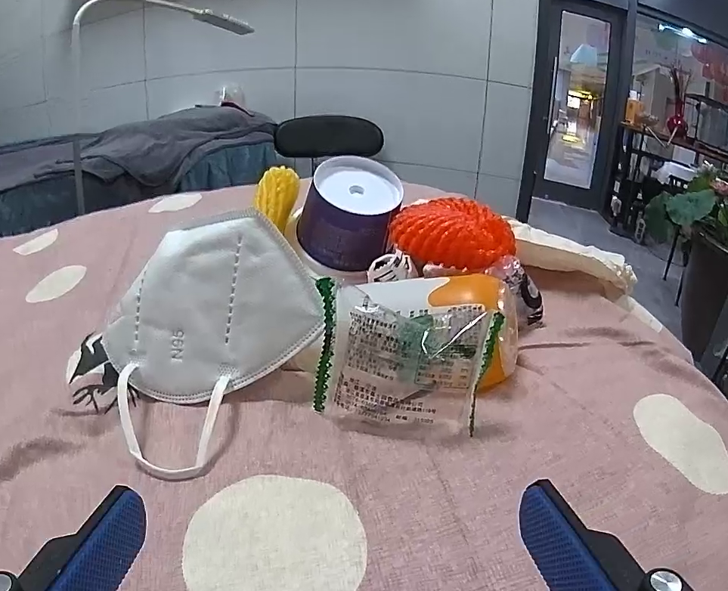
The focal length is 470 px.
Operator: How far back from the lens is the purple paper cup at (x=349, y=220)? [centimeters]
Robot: 30.4 cm
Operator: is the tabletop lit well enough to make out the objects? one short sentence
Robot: Yes, the tabletop is evenly lit and the objects on it are easy to make out.
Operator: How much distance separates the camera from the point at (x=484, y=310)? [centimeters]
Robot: 21.8 cm
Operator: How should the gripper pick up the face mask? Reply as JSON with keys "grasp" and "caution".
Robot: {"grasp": "pinch a fabric edge gently", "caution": "don't snag or stretch the ear loop"}
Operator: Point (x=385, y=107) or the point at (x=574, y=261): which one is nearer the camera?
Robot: The point at (x=574, y=261)
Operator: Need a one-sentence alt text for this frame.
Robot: A white face mask, a clear printed packet and other small items are piled on a pink tablecloth with cream spots.
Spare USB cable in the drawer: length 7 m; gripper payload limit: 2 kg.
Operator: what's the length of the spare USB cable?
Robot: The spare USB cable is 7 m long.
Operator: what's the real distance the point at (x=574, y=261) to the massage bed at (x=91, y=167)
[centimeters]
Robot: 89.1 cm
